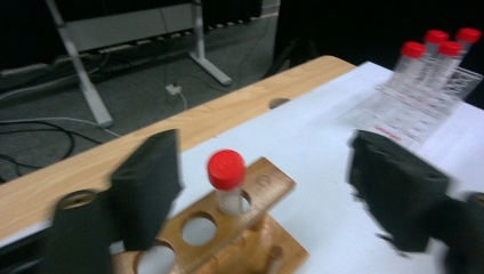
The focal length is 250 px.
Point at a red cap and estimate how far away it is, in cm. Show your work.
Pixel: (226, 167)
Edge pixels: (226, 150), (226, 190)
Span in the image = 190 - 150 = 40 px
Physical span ~ 2.2 cm
Depth = focal length * physical span / span in the image = 250 * 2.2 / 40 = 13.8 cm
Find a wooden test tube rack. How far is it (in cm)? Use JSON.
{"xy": [251, 248], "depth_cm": 21.7}
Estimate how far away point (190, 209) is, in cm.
16.3
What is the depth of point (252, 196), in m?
0.17
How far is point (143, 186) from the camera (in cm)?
6.6
